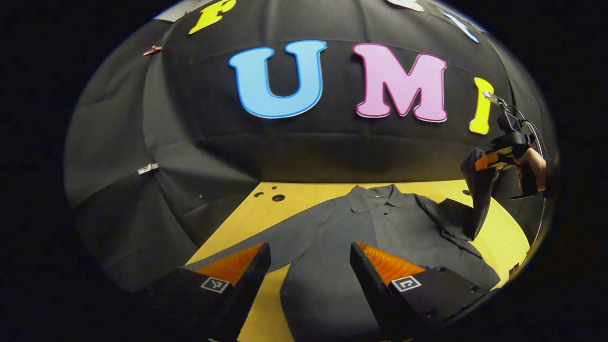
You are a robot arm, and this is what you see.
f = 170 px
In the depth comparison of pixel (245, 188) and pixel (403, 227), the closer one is pixel (403, 227).
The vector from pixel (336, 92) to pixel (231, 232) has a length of 59 centimeters.
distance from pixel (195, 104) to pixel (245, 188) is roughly 50 centimeters
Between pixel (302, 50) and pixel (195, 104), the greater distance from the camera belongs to pixel (195, 104).
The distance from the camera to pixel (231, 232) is 44 centimeters.
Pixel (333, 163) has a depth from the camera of 62 centimeters.
